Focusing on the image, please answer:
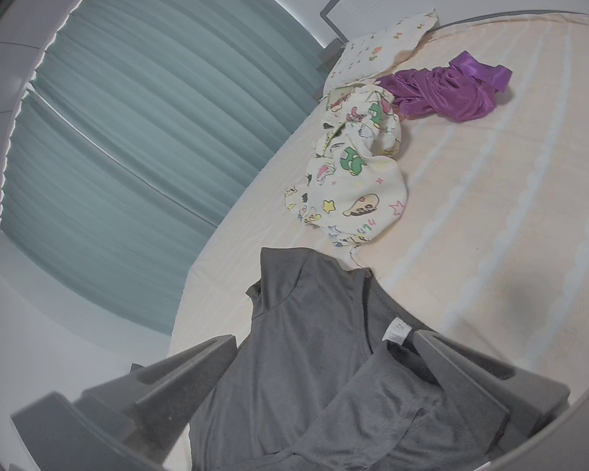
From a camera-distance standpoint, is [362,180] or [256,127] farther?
[256,127]

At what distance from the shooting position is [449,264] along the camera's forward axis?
158 millimetres

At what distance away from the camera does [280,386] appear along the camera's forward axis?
22.5 centimetres

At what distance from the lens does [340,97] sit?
1.114 feet

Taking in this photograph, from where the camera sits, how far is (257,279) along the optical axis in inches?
17.99

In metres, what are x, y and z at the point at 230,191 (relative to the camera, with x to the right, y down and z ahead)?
(-0.537, -0.366, 1.589)

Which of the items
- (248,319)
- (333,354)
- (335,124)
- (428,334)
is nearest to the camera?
(428,334)

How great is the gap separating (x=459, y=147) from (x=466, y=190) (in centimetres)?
8.7

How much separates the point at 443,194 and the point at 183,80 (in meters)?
1.717

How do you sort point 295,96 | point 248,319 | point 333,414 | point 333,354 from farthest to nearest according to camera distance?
point 295,96
point 248,319
point 333,354
point 333,414

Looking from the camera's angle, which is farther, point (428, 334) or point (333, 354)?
point (333, 354)

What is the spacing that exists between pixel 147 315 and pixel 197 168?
199.1 cm

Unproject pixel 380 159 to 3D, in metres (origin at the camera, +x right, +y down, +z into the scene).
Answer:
(0.116, -0.105, 0.243)

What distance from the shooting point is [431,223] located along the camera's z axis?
7.71 inches

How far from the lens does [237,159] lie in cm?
149.2

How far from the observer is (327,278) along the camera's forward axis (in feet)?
0.876

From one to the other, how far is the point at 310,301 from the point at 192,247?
1769 mm

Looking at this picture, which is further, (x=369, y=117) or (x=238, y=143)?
(x=238, y=143)

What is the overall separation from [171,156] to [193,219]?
548 mm

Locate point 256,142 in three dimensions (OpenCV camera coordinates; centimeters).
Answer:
(-31.1, -73.5, 146.9)

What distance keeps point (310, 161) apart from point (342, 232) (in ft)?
0.633

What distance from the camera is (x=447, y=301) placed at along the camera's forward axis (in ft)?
0.470

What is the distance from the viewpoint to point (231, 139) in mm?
1410
